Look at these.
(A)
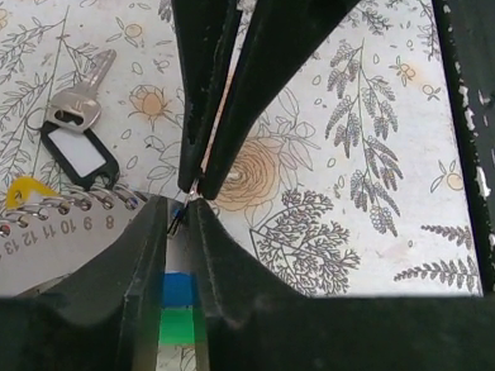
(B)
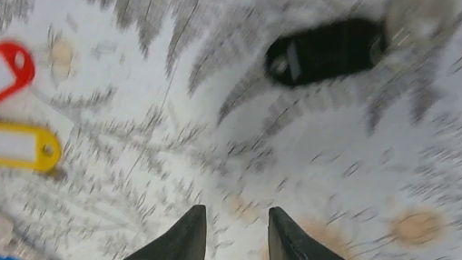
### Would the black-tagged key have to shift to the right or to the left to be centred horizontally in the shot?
left

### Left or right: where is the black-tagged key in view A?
left

